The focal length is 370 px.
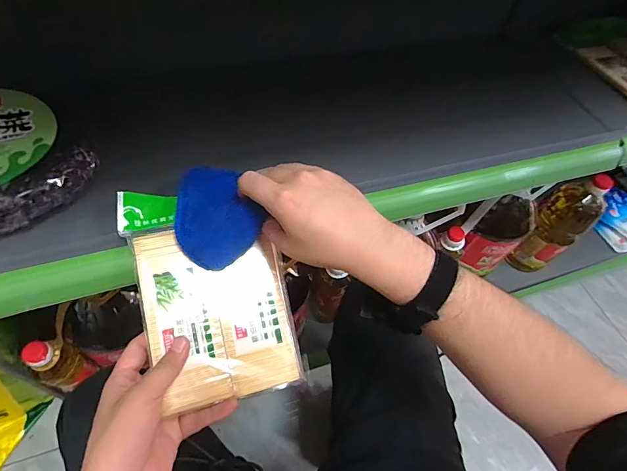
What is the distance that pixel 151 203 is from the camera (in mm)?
376

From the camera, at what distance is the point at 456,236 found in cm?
68.9

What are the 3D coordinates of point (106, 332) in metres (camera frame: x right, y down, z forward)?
(-0.292, 0.137, 0.511)

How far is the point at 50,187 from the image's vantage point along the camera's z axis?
13.61 inches

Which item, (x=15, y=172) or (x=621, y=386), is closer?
(x=621, y=386)

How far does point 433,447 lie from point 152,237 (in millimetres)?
410

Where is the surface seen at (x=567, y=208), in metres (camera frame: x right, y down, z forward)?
(0.516, -0.054, 0.780)

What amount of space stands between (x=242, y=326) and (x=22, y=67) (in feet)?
1.58

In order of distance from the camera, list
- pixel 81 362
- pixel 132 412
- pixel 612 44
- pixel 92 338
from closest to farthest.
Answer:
pixel 132 412 → pixel 92 338 → pixel 81 362 → pixel 612 44

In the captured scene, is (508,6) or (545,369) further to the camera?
(508,6)

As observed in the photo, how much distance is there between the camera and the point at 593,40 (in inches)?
24.76

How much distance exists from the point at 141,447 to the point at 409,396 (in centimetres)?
32.0

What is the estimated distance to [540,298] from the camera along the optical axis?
1034mm

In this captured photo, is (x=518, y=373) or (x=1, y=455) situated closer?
(x=518, y=373)

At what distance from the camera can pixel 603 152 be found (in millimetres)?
546

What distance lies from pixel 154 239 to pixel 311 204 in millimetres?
166

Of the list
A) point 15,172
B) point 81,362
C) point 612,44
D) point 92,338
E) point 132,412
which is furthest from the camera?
point 612,44

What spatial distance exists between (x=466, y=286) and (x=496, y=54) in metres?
0.62

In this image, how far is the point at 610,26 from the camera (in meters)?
0.63

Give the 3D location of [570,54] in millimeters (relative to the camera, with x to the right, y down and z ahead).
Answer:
(416, -294, 620)

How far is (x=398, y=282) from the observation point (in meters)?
0.29

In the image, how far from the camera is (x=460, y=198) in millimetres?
603

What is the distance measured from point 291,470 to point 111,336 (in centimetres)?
51.0
